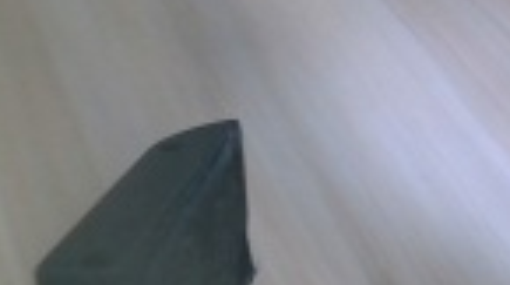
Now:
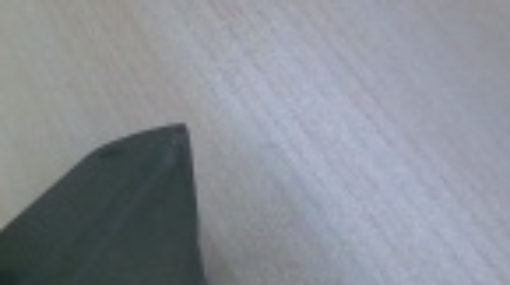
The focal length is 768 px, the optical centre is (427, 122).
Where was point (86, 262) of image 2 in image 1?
on the gripper
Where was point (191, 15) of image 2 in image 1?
out of view
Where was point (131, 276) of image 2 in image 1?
on the gripper
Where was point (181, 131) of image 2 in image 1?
on the gripper
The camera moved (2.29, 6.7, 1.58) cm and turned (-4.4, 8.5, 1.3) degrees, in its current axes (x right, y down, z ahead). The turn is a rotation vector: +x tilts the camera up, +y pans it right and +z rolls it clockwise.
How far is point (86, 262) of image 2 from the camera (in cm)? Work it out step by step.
In image 1: it moves with the camera, so can't triangulate
Depth by eye ≈ 6.4 cm
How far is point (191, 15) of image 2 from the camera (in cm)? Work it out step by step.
In image 1: out of view, so can't triangulate
Depth by eye ≈ 12.4 cm
